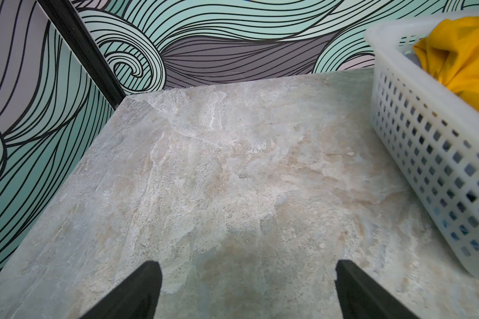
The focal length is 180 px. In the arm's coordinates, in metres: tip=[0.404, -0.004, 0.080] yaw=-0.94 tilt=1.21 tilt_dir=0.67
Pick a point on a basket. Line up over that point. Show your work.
Basket: pixel (450, 150)
Spot straight below the gripper: (258, 293)
Gap right in the picture ~ 0.140 m
Gap up in the picture ~ 0.063 m
Picture right, in the arm's axes = (cos(yaw), sin(yaw)) = (cos(-0.94), sin(-0.94)) = (0.590, -0.808)
Picture up, in the arm's axes = (-sin(yaw), cos(yaw)) = (0.808, 0.590)
Move = gap right * picture right + gap up * picture up = 0.140 * (0.590, -0.808) + 0.063 * (0.808, 0.590) = (0.134, -0.076) m
Goal = tip + move = (0.404, -0.004) + (0.134, -0.076) = (0.538, -0.080) m
Length of the move = sqrt(0.134**2 + (-0.076)**2) = 0.154 m
Lined up before the move (within 0.02 m)? 0.154 >= 0.02, so no
